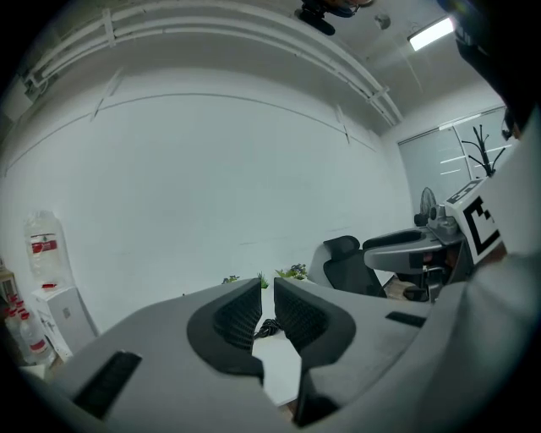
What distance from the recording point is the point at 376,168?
150.3cm

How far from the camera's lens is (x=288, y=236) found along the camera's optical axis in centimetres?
84.7

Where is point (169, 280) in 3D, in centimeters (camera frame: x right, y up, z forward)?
(-54.9, -35.1, 55.1)

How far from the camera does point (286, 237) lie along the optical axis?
0.839m

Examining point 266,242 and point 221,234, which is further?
point 266,242

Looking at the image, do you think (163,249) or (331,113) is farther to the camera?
(331,113)

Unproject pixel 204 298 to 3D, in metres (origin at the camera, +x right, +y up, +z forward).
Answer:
(-0.042, -0.054, 0.070)

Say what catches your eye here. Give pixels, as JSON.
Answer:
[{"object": "cord", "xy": [269, 327]}]

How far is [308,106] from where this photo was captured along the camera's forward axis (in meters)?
1.086

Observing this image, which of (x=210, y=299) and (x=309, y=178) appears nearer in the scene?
(x=210, y=299)

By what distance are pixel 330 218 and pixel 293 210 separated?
14.47 inches

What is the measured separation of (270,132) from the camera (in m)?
0.864

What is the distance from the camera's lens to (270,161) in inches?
33.12

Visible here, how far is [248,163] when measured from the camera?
0.781m

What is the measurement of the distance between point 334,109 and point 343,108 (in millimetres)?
328

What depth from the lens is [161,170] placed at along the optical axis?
0.576 m

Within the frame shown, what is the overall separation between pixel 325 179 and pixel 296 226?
0.518m

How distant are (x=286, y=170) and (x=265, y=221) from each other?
40.0 cm
